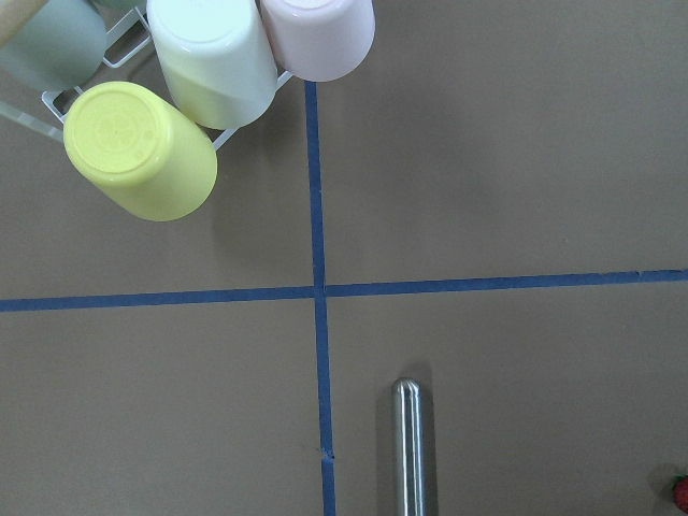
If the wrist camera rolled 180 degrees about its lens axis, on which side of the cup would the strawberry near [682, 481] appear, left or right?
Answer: Left.
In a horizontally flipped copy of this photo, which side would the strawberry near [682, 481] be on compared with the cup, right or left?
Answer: Left.
